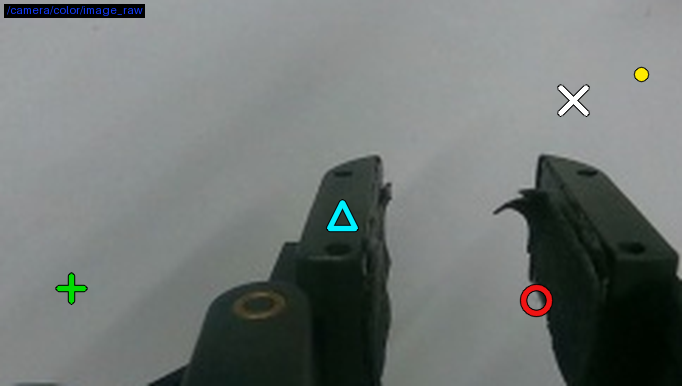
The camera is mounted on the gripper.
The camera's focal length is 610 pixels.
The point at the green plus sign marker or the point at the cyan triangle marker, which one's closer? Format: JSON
{"result": "point at the cyan triangle marker"}
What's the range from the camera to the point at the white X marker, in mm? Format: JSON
{"result_mm": 161}
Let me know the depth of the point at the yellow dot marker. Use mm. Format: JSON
{"result_mm": 163}
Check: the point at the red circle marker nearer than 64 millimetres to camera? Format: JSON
{"result": false}
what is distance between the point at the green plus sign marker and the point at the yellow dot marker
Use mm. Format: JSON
{"result_mm": 156}
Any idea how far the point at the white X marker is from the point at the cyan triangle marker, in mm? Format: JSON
{"result_mm": 100}
